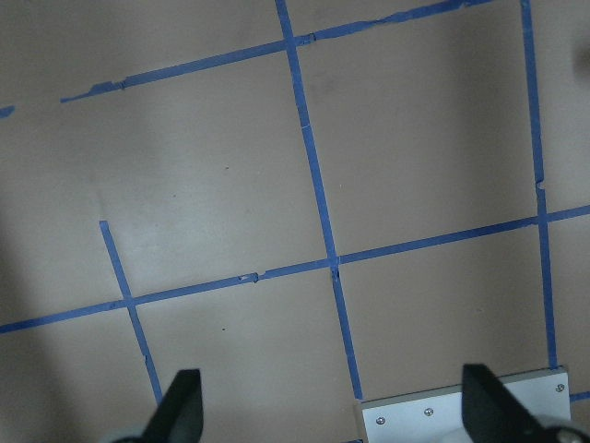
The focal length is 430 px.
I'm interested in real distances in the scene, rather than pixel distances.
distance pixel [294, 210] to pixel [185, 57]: 20 centimeters.
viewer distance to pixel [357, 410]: 54 centimeters.
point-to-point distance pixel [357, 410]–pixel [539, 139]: 38 centimeters.
